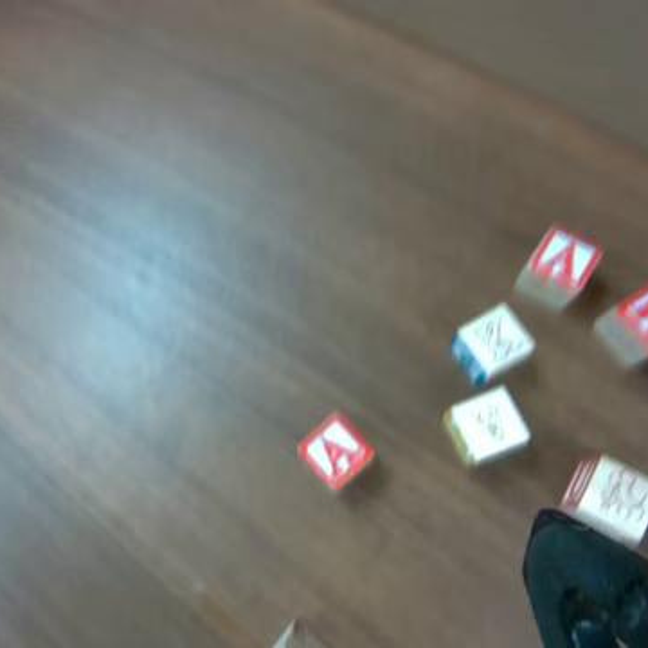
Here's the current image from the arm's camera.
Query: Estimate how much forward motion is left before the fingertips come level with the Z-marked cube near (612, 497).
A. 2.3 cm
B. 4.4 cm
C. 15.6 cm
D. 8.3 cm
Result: C.
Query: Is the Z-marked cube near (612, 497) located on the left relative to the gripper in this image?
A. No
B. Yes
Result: A.
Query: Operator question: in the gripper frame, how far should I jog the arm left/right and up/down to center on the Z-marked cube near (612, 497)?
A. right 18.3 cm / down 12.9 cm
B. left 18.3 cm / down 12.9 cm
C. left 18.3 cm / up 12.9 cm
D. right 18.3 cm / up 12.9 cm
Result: A.
